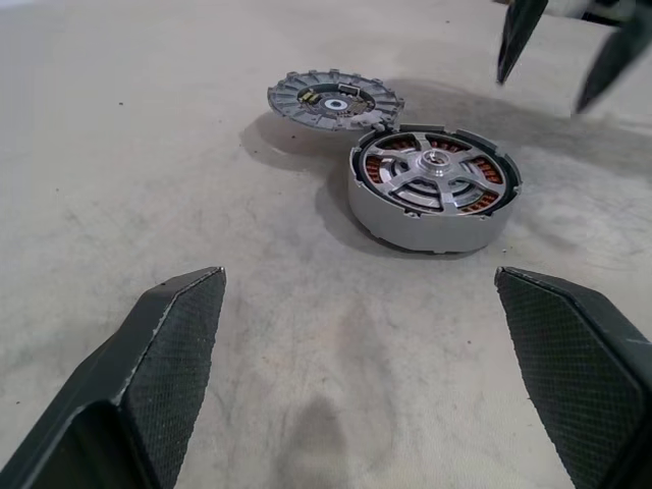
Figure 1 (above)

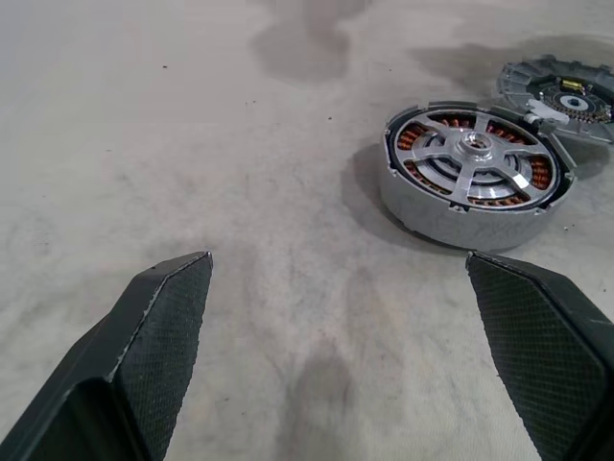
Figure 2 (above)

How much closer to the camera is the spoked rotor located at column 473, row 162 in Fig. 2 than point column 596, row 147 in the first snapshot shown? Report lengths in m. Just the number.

0.109

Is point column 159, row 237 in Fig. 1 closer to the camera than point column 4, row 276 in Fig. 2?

No

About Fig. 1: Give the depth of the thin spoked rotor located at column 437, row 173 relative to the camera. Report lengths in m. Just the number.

0.210

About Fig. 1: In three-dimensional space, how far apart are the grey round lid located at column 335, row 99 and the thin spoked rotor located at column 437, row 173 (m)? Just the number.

0.106

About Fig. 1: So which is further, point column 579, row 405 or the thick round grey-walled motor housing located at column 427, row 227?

thick round grey-walled motor housing located at column 427, row 227

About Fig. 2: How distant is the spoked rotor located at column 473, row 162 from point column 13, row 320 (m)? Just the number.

0.218

